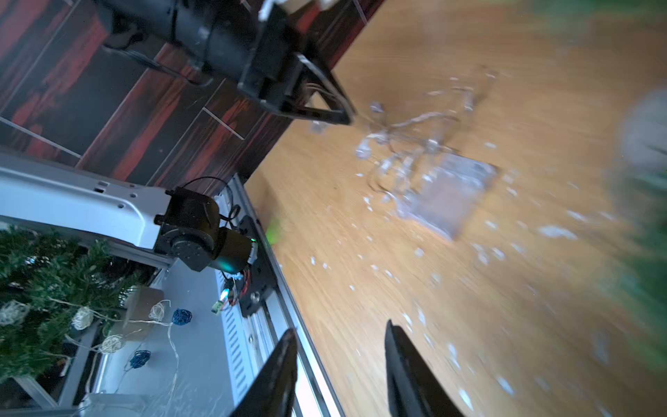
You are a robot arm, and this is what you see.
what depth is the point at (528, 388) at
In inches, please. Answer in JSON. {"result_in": 6.1}
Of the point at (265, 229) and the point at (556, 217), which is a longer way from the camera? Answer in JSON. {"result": "point at (265, 229)"}
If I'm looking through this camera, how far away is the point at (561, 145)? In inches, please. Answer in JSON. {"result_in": 8.1}
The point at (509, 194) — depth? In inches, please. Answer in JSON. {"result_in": 8.5}
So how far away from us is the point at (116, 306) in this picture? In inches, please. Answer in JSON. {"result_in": 19.5}
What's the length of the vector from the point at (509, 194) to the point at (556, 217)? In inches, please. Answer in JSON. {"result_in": 1.5}
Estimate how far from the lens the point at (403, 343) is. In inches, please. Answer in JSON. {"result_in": 3.2}
